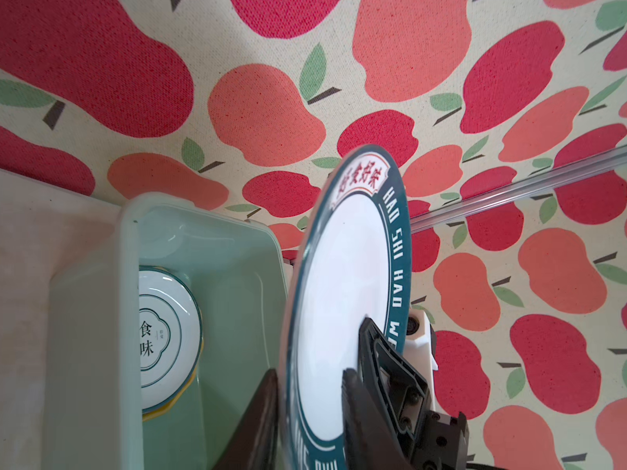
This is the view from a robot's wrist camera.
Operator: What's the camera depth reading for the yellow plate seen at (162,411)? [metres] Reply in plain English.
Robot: 0.363 m or so.
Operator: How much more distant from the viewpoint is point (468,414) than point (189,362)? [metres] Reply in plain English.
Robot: I'd say 0.222 m.
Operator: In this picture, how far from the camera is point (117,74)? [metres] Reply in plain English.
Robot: Point (117,74) sits about 0.259 m away.
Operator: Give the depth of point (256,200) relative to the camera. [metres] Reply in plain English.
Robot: About 0.534 m from the camera.
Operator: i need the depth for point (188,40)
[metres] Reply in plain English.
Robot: Somewhere near 0.247 m.
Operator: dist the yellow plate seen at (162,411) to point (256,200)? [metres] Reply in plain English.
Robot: I get 0.352 m.
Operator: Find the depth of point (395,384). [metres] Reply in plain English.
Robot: 0.196 m or so.
